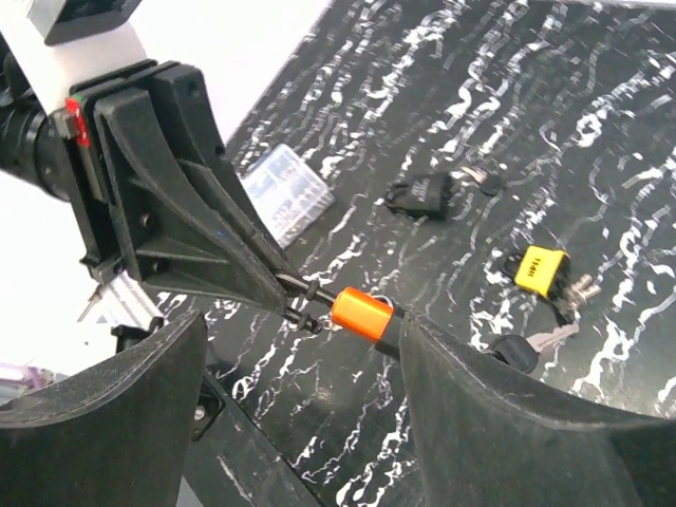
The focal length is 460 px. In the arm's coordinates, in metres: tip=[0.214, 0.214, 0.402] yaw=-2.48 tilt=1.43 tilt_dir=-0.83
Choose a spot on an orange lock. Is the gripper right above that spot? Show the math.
Orange lock: at (363, 314)
Spot straight below the gripper: (501, 453)
Offset right in the image ≈ 0.001 m
Offset up in the image ≈ 0.024 m
Image right, in the arm's axes = (cos(yaw), sin(yaw)) = (cos(-2.48), sin(-2.48)) = (-0.789, -0.614)
Image up, in the arm's axes = (-sin(yaw), cos(yaw)) = (0.614, -0.789)
Move = offset right × image right + offset up × image up = 0.001 × (-0.789, -0.614) + 0.024 × (0.614, -0.789) = (0.014, -0.020) m
Target = tip + move = (0.214, 0.214) + (0.014, -0.020) = (0.228, 0.194) m
Length of the move = √(0.014² + (-0.020)²) = 0.024 m
Lined up (within 0.02 m)? 0.024 ≥ 0.02, so no
